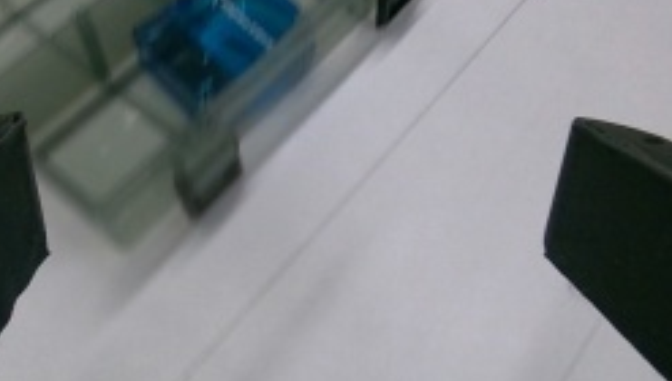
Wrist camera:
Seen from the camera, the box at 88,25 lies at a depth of 0.21m.
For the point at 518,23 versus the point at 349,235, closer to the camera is the point at 349,235.
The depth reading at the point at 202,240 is 0.21m.
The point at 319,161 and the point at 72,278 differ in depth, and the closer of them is the point at 72,278.
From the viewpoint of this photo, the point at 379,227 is 0.22m away.
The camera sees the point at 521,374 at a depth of 0.20m.
